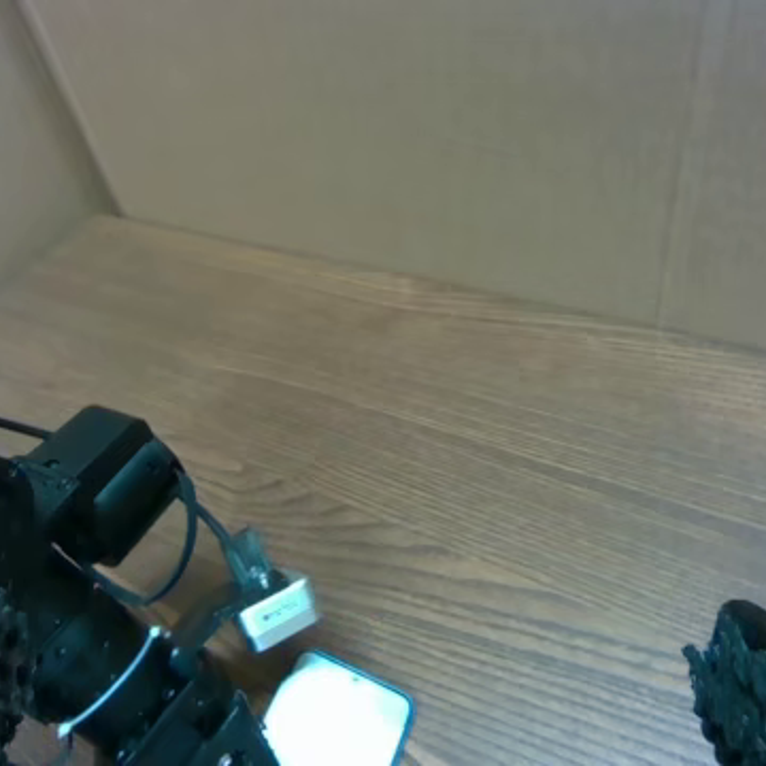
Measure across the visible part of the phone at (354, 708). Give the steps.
Real size ≈ 8.5 cm
Edges: (269, 708), (411, 708)
Apparent size = 411 - 269 = 142 px
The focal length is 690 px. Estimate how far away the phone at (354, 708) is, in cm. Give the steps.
Distance = focal length · real size / apparent size = 690 · 8.5 / 142 = 41.3 cm
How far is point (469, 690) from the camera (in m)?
0.41
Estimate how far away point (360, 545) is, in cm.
49.0
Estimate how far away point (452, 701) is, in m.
0.41
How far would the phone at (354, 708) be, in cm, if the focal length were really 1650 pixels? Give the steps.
Distance = focal length · real size / apparent size = 1650 · 8.5 / 142 = 98.8 cm
